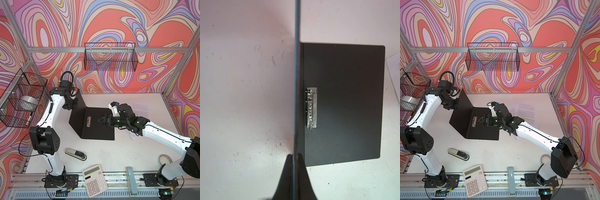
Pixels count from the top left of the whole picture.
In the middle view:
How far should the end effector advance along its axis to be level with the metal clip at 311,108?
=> ~0.195 meters
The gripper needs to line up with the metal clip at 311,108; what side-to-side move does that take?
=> right 0.059 meters
